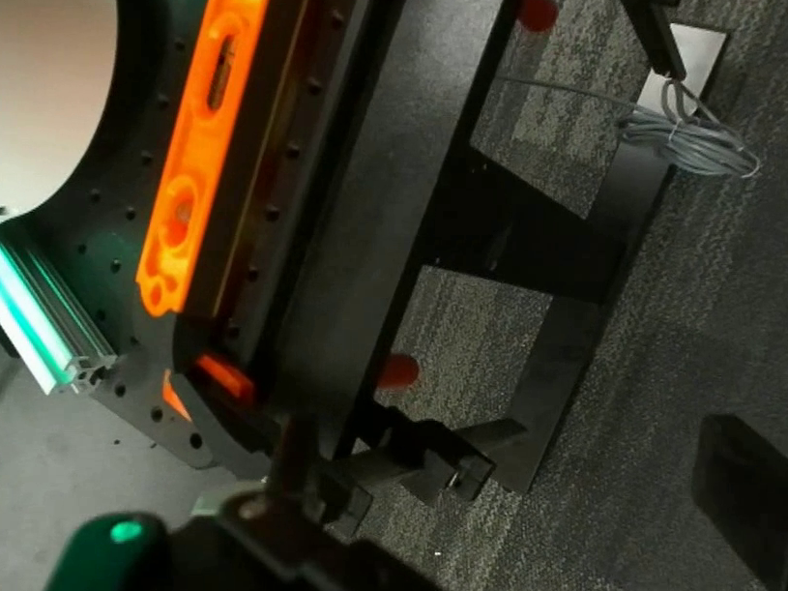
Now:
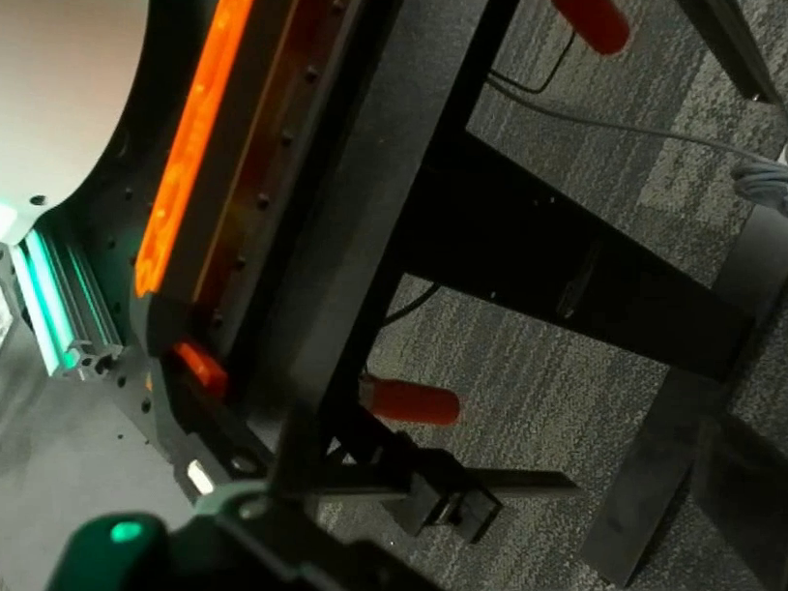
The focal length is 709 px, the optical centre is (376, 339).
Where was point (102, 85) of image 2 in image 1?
[78, 93]
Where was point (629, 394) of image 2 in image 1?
[516, 319]
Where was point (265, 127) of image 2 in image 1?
[271, 140]
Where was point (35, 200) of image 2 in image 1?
out of view
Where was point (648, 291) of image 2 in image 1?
[551, 236]
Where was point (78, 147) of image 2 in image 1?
[51, 159]
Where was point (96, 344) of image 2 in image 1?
[92, 358]
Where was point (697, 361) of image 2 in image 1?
[584, 290]
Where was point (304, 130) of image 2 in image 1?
[312, 142]
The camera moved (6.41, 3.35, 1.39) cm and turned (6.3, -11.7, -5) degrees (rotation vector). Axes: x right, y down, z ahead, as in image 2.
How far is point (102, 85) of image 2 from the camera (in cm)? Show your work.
In image 1: (78, 93)
Lens distortion: small
Without the rotation = (78, 93) rotated by (-6.3, 11.7, 5) degrees = (260, 172)
Disparity in x = 260 - 102 = 158 px
Pixels from centre = 260 - 376 = -116 px
Depth = (focal length * move right - pixels from centre * move ahead) / disparity = (709 * 6.41 - (-116) * 1.39) / 158 = (4544.69 - (-161.24)) / 158 = 4705.93 / 158 = 29.8 cm
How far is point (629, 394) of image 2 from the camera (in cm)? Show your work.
In image 1: (516, 319)
Lens distortion: small
Without the rotation = (516, 319) rotated by (-6.3, 11.7, 5) degrees = (674, 418)
Disparity in x = 674 - 629 = 45 px
Pixels from centre = 674 - 376 = 298 px
Depth = (focal length * move right - pixels from centre * move ahead) / disparity = (709 * 6.41 - 298 * 1.39) / 45 = (4544.69 - 414.22) / 45 = 4130.47 / 45 = 91.8 cm
